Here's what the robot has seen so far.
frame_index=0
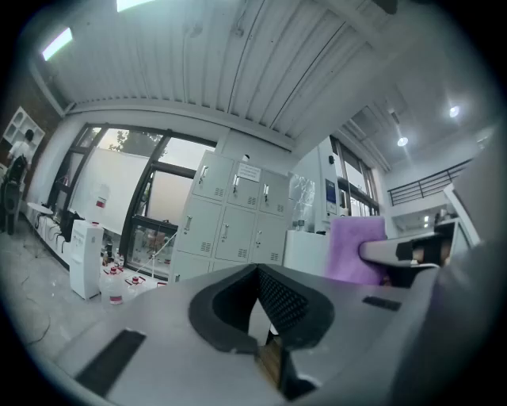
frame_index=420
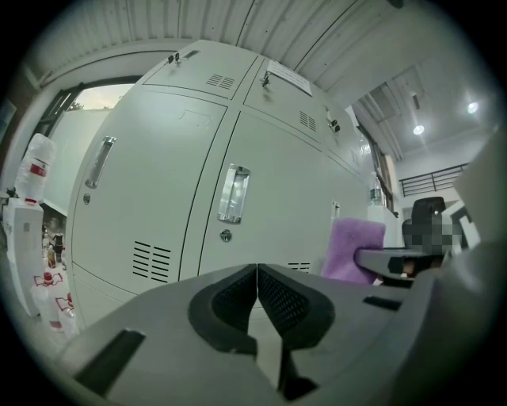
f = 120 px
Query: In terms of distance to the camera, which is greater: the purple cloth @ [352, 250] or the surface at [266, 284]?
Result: The more distant is the purple cloth @ [352, 250].
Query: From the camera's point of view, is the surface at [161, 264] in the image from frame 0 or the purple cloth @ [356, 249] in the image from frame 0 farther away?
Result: The surface at [161, 264] in the image from frame 0 is further.
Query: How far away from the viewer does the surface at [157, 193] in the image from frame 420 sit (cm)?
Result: It's roughly 17 centimetres from the lens.
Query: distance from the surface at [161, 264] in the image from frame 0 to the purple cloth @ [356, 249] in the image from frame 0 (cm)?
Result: They're about 196 centimetres apart.
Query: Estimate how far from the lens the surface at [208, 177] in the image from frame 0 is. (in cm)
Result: Close to 98 centimetres.
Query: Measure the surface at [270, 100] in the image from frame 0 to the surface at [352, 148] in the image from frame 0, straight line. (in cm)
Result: About 409 centimetres apart.
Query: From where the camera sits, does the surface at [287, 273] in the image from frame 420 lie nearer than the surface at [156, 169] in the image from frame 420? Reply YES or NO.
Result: YES
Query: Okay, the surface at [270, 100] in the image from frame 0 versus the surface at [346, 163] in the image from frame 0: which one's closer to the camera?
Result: I'd say the surface at [270, 100] in the image from frame 0.
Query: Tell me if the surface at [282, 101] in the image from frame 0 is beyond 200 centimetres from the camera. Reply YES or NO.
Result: NO
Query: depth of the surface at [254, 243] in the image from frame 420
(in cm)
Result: That's 22 centimetres.
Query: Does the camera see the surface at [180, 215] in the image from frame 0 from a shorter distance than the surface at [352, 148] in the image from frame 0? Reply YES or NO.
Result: YES
